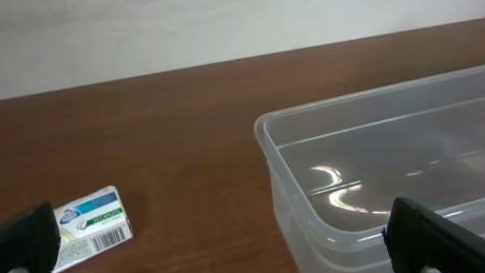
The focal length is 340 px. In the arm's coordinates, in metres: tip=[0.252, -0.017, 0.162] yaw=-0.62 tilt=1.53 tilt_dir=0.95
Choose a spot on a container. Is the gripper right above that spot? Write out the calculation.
Container: pixel (441, 139)
Where the gripper would land: below the image
Error right in the image ~ 0.199 m
Error up in the image ~ 0.206 m
Image right, in the arm's axes = (cos(yaw), sin(yaw)) = (cos(-0.62), sin(-0.62)) = (0.814, -0.581)
Image up, in the arm's axes = (-sin(yaw), cos(yaw)) = (0.581, 0.814)
Move = error right * image right + error up * image up = 0.199 * (0.814, -0.581) + 0.206 * (0.581, 0.814) = (0.282, 0.052) m
Target = tip + move = (0.252, -0.017) + (0.282, 0.052) = (0.534, 0.035) m
Length of the move = sqrt(0.282**2 + 0.052**2) = 0.287 m
Lined up (within 0.02 m)? 0.287 >= 0.02, so no
